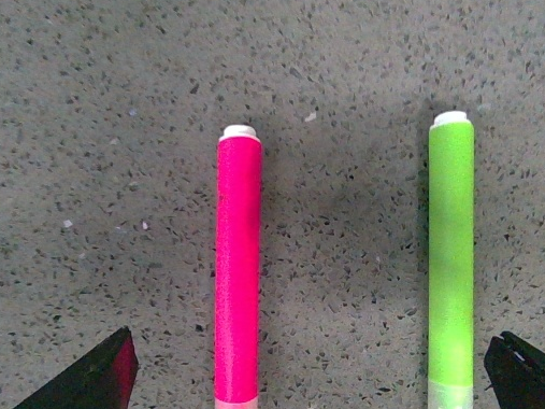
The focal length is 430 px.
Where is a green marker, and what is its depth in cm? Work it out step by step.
Location: (450, 312)
Edge pixels: (428, 301), (471, 301)
Span in the image = 471 − 428 = 43 px
Real span ≈ 1.4 cm
Depth = focal length × real span / span in the image = 430 × 1.4 / 43 = 14.0 cm
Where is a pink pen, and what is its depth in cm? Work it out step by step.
Location: (240, 150)
Edge pixels: (216, 312), (258, 313)
Span in the image = √((258 − 216)² + (313 − 312)²) = 42 px
Real span ≈ 1.5 cm
Depth = focal length × real span / span in the image = 430 × 1.5 / 42 = 15.4 cm
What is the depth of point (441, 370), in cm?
14.9
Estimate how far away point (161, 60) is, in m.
0.170
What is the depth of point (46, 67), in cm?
17.0
